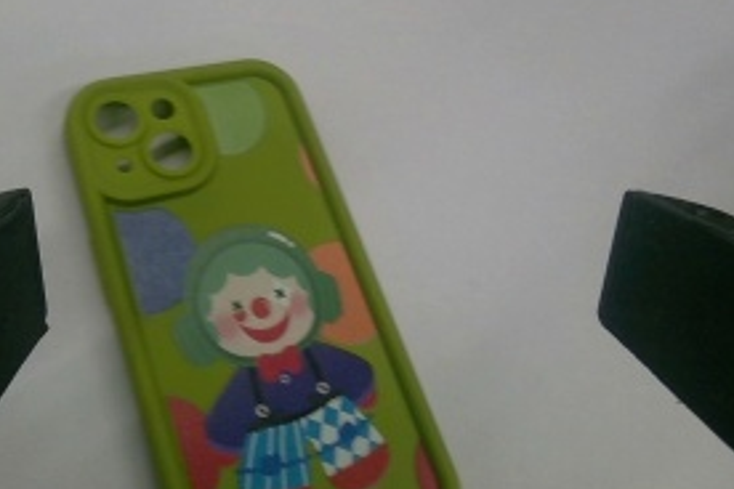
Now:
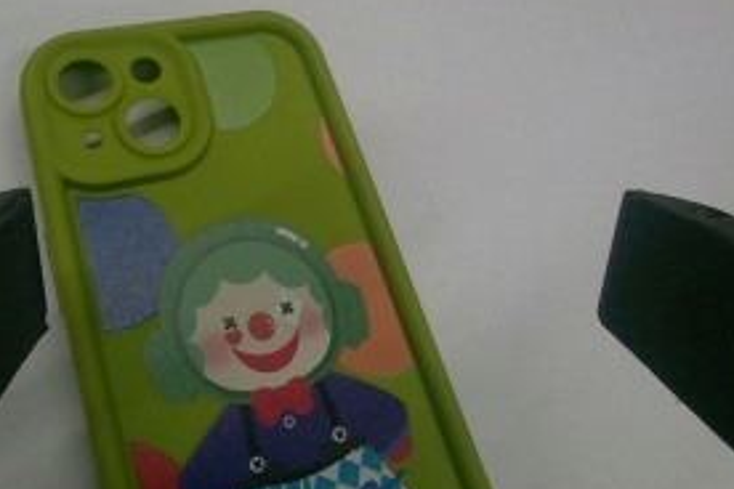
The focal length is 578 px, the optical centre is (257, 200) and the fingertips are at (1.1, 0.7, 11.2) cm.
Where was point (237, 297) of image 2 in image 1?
[241, 286]
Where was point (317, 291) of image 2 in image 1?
[302, 280]
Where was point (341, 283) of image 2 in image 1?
[320, 273]
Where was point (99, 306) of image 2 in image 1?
[138, 295]
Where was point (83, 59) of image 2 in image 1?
[113, 101]
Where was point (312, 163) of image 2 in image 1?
[295, 181]
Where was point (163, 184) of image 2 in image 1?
[180, 199]
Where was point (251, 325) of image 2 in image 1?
[253, 307]
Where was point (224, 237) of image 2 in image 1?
[230, 240]
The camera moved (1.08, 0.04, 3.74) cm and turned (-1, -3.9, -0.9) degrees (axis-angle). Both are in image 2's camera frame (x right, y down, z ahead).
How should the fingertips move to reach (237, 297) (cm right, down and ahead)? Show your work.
Same point in image 1: (241, 286)
Lens distortion: small
Without the rotation = (241, 286) rotated by (1, 3.9, 0.9) degrees = (279, 276)
Shift in x = 279 − 237 = 42 px
Pixels from centre = 279 − 257 = 22 px
Depth = (focal length × move right − pixels from centre × move ahead) ÷ shift = (578 × 1.08 − 22 × 3.74) ÷ 42 = (624.24 − 82.28) ÷ 42 = 541.96 ÷ 42 = 12.9 cm
Right of the camera = (x − centre x) × depth ÷ focal length = (237 − 257) × 12.9 ÷ 578 = -0.4 cm
Down from the camera = (y − centre y) × depth ÷ focal length = (297 − 200) × 12.9 ÷ 578 = 2.2 cm
From the fingertips = (right, down, depth) − fingertips = (-0.4, 2.2, 12.9) − (1.1, 0.7, 11.2) = (-1.5, 1.5, 1.7) cm
Between the fingers? no
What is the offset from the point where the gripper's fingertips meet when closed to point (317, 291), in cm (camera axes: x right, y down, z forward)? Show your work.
Same point in image 1: (302, 280)
Lens distortion: small
Without the rotation = (302, 280) rotated by (1, 3.9, 0.9) degrees = (341, 271)
Shift in x = 341 − 317 = 24 px
Pixels from centre = 341 − 257 = 84 px
Depth = (focal length × move right − pixels from centre × move ahead) ÷ shift = (578 × 1.08 − 84 × 3.74) ÷ 24 = (624.24 − 314.16) ÷ 24 = 310.08 ÷ 24 = 12.9 cm
Right of the camera = (x − centre x) × depth ÷ focal length = (317 − 257) × 12.9 ÷ 578 = 1.3 cm
Down from the camera = (y − centre y) × depth ÷ focal length = (291 − 200) × 12.9 ÷ 578 = 2.0 cm
From the fingertips = (right, down, depth) − fingertips = (1.3, 2.0, 12.9) − (1.1, 0.7, 11.2) = (0.2, 1.3, 1.7) cm
Between the fingers? no
